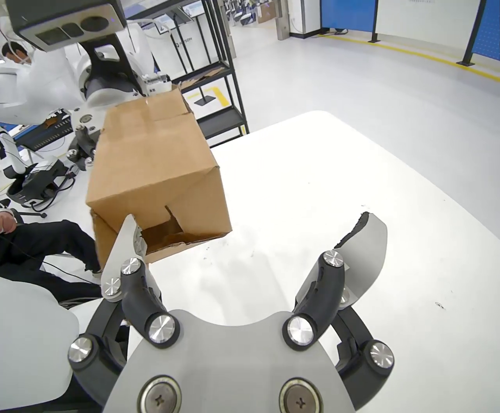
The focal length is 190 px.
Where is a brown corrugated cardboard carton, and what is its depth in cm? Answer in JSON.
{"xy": [155, 169], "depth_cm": 11.9}
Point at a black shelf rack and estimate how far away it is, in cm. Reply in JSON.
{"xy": [229, 118], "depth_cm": 126.0}
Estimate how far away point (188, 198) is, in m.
0.13
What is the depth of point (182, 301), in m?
0.32
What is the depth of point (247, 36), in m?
4.12
